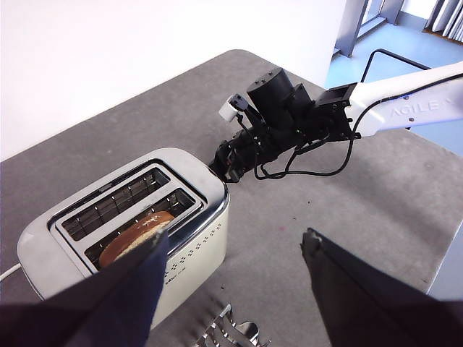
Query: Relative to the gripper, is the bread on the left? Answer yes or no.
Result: Yes
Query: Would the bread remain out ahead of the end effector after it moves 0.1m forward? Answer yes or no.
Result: Yes
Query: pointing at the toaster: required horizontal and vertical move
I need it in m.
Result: Jog 0.203m left and 0.140m down.
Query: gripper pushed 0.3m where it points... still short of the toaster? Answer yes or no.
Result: No
